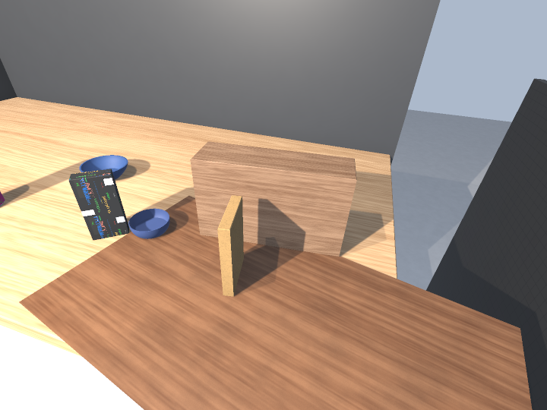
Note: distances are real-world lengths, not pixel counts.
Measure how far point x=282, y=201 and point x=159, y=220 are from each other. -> Approx. 9.8 in.
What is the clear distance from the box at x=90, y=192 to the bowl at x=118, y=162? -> Approx. 6.5 in.
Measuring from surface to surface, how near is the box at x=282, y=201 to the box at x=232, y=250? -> Approx. 1.6 in.
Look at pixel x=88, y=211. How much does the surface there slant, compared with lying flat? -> Approx. 90 degrees.
